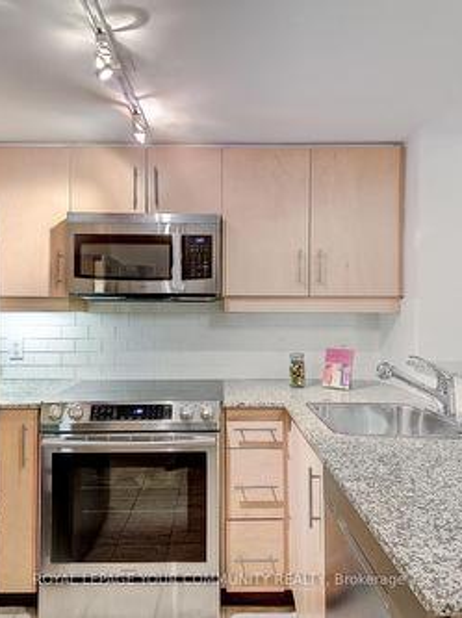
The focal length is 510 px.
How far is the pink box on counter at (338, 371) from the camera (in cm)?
268.6
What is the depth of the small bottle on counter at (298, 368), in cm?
271.9
